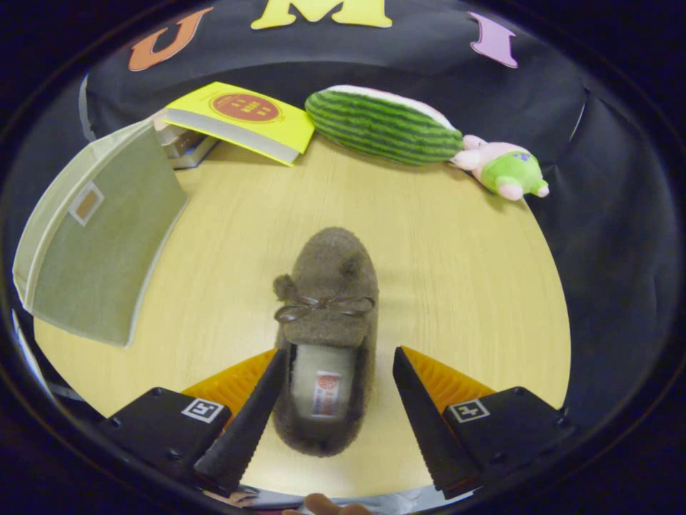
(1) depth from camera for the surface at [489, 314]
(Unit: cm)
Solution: About 24.4cm from the camera.
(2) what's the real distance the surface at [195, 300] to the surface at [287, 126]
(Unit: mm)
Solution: roughly 354mm
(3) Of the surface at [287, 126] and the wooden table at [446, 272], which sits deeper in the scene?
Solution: The surface at [287, 126] is deeper.
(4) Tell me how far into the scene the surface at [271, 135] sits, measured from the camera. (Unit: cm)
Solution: About 30.9cm from the camera.
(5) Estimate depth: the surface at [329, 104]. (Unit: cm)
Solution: The surface at [329, 104] sits about 30.6cm away.
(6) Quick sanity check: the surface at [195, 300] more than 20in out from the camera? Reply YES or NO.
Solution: NO
